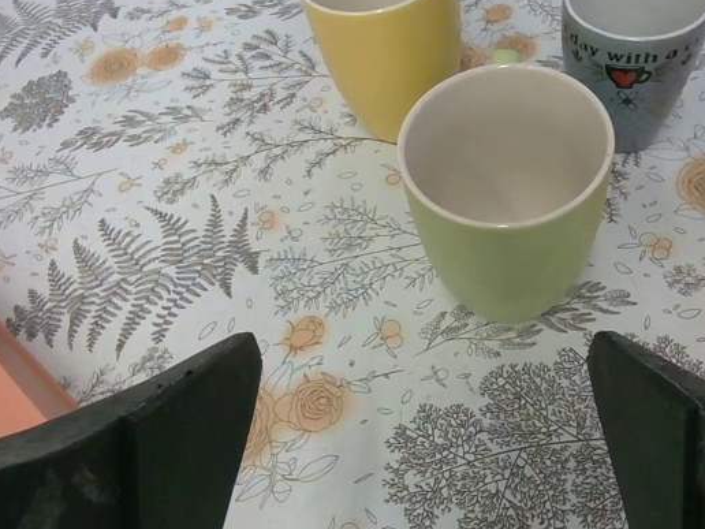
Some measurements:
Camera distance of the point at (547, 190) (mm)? roughly 275 mm
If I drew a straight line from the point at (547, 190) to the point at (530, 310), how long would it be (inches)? roughly 2.3 in
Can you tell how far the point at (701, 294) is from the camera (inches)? roughly 10.6 in
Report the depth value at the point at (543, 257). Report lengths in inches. roughly 8.6 in
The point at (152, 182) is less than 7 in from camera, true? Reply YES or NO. NO
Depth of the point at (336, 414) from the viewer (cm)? roughly 28.5 cm
